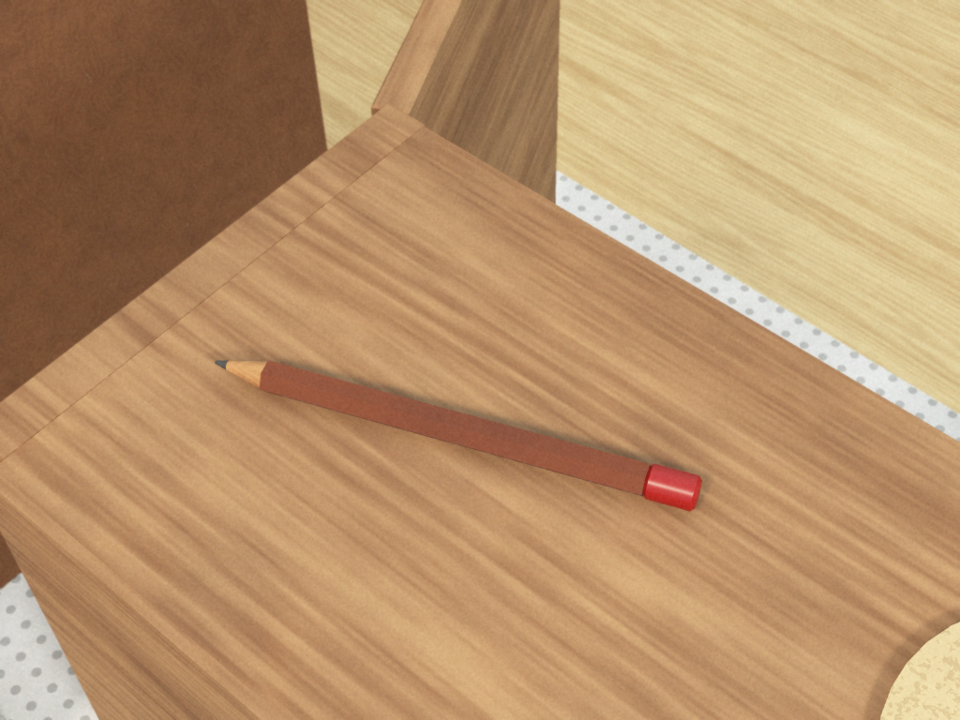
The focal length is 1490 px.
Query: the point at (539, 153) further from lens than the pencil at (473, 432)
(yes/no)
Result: Yes
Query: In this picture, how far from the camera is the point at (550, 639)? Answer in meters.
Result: 0.39
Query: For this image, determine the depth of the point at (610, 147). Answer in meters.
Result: 1.89
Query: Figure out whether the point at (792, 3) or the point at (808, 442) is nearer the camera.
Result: point at (808, 442)
